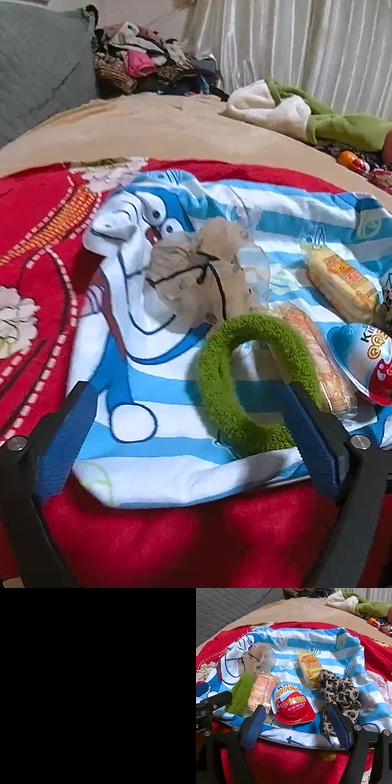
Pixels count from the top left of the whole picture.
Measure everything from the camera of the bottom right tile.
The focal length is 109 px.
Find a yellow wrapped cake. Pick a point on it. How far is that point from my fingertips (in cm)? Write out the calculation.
Where the fingertips would meet: at (298, 707), depth: about 12.9 cm
Yellow wrapped cake: at (310, 667), depth: about 19.5 cm
Ahead = object depth - fingertip depth = 19.5 - 12.9 = 6.6 cm
Right of the fingertips: about 2.2 cm
Down from the fingertips: about -5.5 cm
Straight-line distance = sqrt(ahead^2 + right^2 + down^2) = sqrt(6.6^2 + 2.2^2 + (-5.5)^2) = 8.9 cm
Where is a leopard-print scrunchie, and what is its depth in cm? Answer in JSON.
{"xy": [339, 695], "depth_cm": 14.2}
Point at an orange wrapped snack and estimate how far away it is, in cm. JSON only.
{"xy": [261, 693], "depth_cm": 16.1}
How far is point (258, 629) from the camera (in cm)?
29.7
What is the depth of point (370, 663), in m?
0.229
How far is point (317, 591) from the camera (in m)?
1.261
